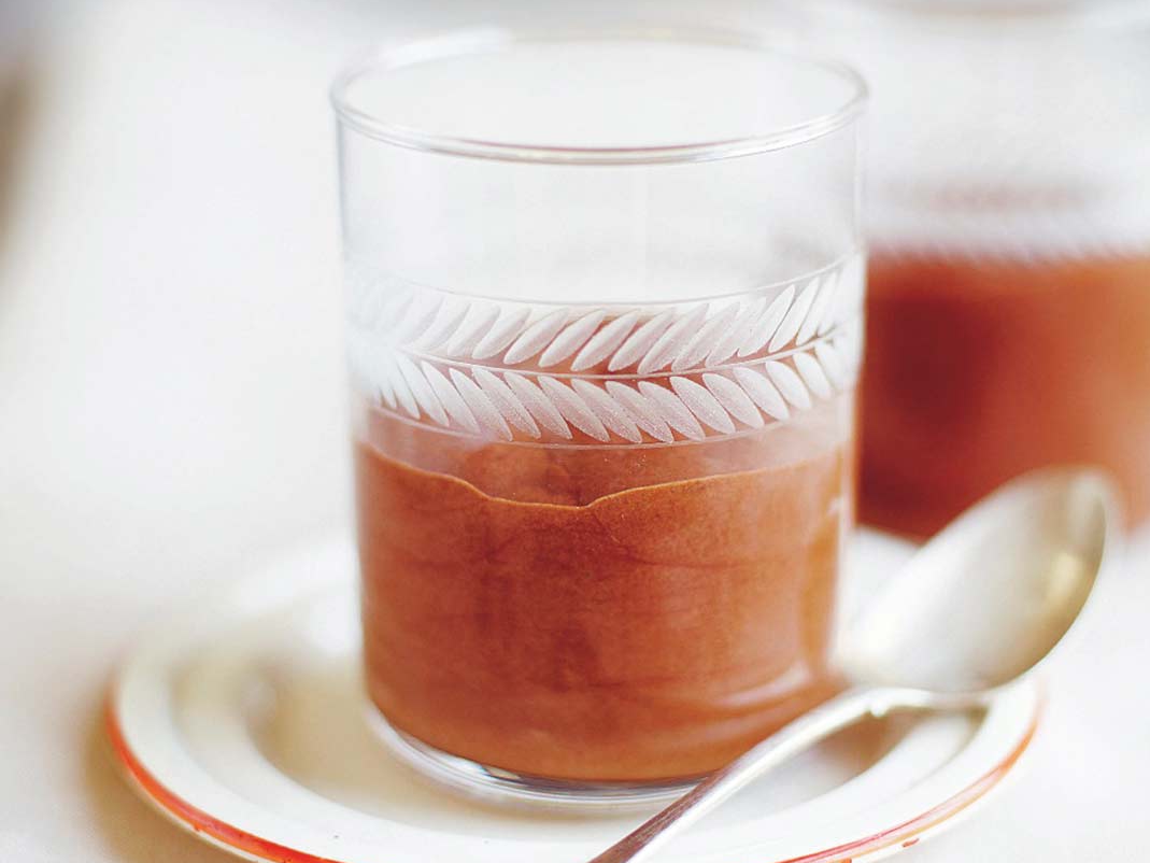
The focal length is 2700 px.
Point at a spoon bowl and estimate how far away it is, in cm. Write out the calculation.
Pixel: (990, 590)
Edge pixels: (855, 680), (1111, 489)
Size in pixels = sqrt((1111 - 855)^2 + (680 - 489)^2) = 319 px
True size: about 4.6 cm
Depth = focal length * true size / size in pixels = 2700 * 4.6 / 319 = 38.9 cm
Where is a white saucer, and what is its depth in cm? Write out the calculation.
Pixel: (398, 832)
Edge pixels: (108, 724), (956, 819)
Size in pixels = sqrt((956 - 108)^2 + (819 - 724)^2) = 853 px
True size: about 11.1 cm
Depth = focal length * true size / size in pixels = 2700 * 11.1 / 853 = 35.1 cm
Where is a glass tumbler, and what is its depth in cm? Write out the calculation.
Pixel: (596, 394)
Edge pixels: (590, 798), (610, 37)
Size in pixels = sqrt((610 - 590)^2 + (798 - 37)^2) = 761 px
True size: about 9.8 cm
Depth = focal length * true size / size in pixels = 2700 * 9.8 / 761 = 34.8 cm
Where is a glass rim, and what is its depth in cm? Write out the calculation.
Pixel: (586, 155)
Edge pixels: (328, 95), (864, 99)
Size in pixels = sqrt((864 - 328)^2 + (99 - 95)^2) = 536 px
True size: about 7.0 cm
Depth = focal length * true size / size in pixels = 2700 * 7.0 / 536 = 35.3 cm
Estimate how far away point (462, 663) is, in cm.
34.7
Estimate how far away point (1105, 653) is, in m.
0.408
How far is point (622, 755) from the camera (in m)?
0.345
